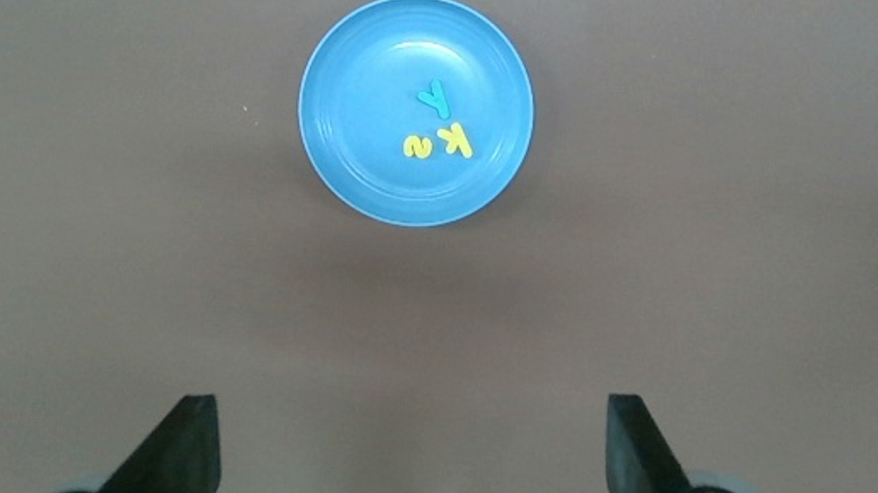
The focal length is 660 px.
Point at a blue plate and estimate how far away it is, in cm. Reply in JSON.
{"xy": [414, 92], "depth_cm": 57.4}
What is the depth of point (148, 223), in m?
0.599
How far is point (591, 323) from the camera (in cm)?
62.4
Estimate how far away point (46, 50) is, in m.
0.567
